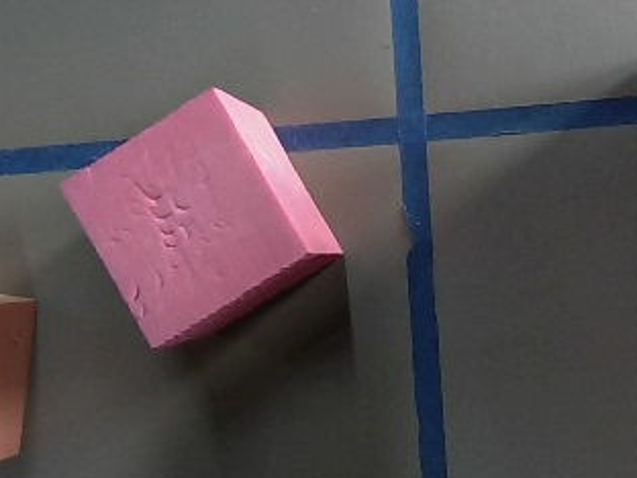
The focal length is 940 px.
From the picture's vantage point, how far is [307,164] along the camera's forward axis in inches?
14.09

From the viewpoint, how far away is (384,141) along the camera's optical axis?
1.154 feet

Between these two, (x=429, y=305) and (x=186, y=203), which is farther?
(x=429, y=305)

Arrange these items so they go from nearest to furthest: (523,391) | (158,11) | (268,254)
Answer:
(268,254), (523,391), (158,11)

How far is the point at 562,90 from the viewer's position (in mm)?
338

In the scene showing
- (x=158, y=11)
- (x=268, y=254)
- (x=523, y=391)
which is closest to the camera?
(x=268, y=254)

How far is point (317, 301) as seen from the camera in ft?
1.17

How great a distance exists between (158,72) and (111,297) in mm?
88

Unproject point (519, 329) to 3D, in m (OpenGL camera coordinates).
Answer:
(0.074, -0.033, -0.340)

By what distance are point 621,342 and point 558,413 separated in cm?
3.5

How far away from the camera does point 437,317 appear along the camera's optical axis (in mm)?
346

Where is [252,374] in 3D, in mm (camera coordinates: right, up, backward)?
(-25, -52, -361)

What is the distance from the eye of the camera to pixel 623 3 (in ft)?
1.10

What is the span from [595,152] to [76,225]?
0.20 m

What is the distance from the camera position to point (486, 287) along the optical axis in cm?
34.3

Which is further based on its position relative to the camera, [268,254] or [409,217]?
[409,217]

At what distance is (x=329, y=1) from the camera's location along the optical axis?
35.7 cm

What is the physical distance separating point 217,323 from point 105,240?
50mm

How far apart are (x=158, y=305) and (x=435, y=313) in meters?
0.10

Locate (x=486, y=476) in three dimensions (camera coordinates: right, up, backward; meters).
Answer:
(0.062, -0.088, -0.341)

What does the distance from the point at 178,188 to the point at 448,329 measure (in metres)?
0.11

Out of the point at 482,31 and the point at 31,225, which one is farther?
the point at 31,225

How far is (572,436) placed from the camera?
33.5 centimetres
